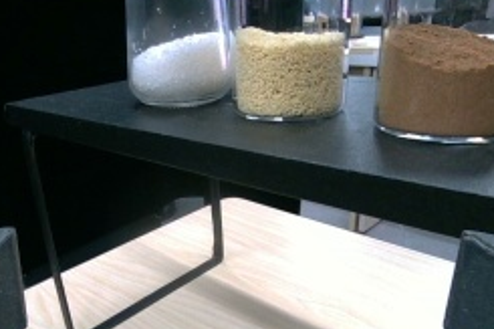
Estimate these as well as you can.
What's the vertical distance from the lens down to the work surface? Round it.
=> The camera is at 11 in.
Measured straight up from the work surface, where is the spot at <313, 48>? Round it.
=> Its height is 10 in.
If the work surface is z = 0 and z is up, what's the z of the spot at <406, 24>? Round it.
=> Its height is 10 in.
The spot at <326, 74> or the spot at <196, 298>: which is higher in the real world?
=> It's the spot at <326, 74>.
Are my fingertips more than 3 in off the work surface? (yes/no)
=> yes
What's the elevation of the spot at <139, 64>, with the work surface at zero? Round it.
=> It's 10 in up.
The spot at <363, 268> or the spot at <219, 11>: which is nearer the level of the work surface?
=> It's the spot at <363, 268>.
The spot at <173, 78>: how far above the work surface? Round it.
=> Its height is 9 in.
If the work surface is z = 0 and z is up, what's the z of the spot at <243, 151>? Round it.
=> It's 9 in up.
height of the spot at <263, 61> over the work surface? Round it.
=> It's 10 in up.
